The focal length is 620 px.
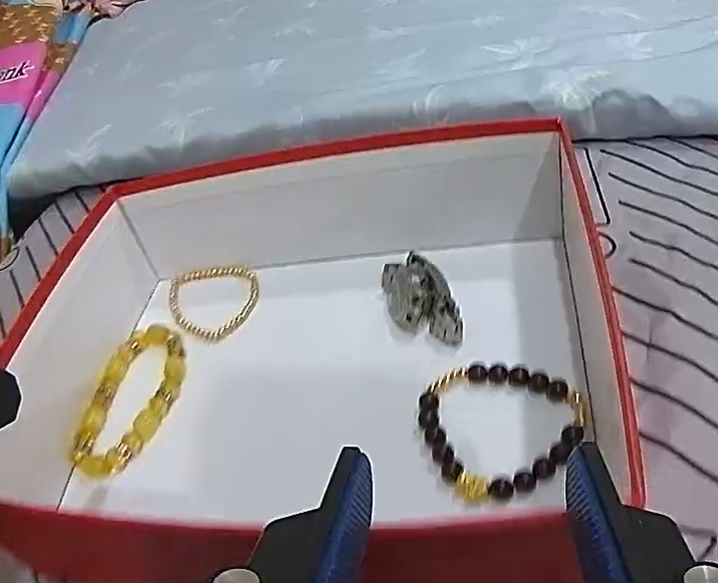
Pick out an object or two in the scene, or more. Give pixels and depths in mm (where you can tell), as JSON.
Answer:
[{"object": "thin gold bead bracelet", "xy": [213, 302]}, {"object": "metal watch", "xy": [425, 299], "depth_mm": 260}, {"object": "dark bead bracelet", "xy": [502, 431]}]

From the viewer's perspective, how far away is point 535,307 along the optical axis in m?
0.260

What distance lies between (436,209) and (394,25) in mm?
257

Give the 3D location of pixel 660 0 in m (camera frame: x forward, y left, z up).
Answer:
(0.431, -0.239, 0.246)

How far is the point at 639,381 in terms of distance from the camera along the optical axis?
21.6 cm

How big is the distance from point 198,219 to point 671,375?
23.4 centimetres

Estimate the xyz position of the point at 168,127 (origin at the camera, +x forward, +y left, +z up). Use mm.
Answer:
(421, 139, 116)

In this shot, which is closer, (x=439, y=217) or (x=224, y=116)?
(x=439, y=217)

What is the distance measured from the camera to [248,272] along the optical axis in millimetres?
324

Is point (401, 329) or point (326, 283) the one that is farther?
point (326, 283)

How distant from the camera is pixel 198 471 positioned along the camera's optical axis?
23.9 centimetres

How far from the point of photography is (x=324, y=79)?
416 millimetres

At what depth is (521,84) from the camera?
1.135 ft

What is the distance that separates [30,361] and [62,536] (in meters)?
0.096

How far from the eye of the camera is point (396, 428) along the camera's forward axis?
0.231 metres

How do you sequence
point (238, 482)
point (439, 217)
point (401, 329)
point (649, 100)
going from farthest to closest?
point (649, 100)
point (439, 217)
point (401, 329)
point (238, 482)

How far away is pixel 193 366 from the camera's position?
0.285m

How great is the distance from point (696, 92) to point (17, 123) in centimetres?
55.1
